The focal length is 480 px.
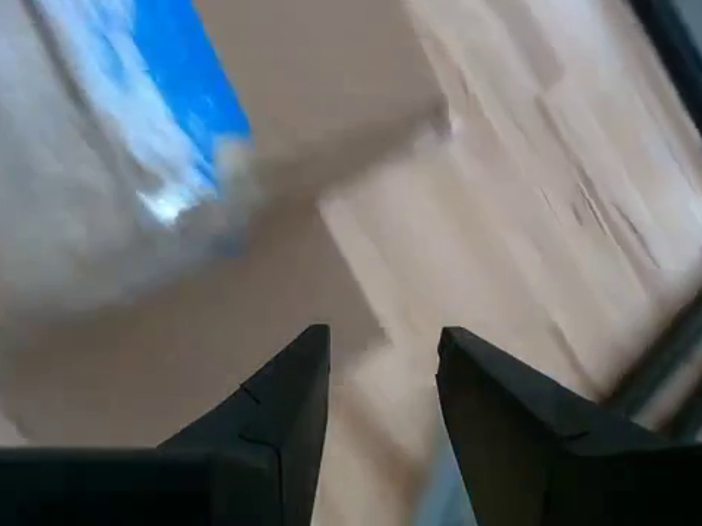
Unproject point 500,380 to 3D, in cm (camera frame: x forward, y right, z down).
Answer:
(7.7, 2.4, 1.9)

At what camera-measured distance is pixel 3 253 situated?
239 millimetres

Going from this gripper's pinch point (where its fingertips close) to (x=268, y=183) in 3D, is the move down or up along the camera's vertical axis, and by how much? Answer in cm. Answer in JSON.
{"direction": "up", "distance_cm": 6.7}

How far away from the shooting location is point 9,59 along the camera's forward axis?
247 mm

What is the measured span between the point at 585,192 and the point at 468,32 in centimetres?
15.2

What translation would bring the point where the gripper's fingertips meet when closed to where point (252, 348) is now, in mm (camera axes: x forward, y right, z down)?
(170, -66, 32)

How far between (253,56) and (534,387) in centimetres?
27.9

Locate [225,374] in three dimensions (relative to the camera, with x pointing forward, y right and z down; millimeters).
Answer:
(273, -72, 64)

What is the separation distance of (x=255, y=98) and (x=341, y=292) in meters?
0.13

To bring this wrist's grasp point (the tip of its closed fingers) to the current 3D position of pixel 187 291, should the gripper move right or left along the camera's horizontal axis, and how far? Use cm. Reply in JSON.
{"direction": "left", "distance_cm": 10.1}

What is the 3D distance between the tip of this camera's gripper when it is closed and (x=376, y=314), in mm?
199

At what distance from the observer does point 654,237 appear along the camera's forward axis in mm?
395

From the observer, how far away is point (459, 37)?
0.35m

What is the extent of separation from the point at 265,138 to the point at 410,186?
10.1cm

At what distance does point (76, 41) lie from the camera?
25.9cm

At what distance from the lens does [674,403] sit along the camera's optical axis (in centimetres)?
37.3

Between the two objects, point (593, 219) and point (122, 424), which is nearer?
point (122, 424)

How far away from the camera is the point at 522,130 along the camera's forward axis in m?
0.36

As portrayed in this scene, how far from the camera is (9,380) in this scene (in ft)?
0.78

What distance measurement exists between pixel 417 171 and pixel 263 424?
0.28 metres

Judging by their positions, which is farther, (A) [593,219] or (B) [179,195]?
(A) [593,219]

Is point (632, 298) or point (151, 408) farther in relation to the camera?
point (632, 298)

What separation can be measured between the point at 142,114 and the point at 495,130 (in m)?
0.24

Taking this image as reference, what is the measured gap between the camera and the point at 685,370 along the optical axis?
1.239 ft

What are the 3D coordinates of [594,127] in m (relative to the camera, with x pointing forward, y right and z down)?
(0.383, 0.195, -0.108)
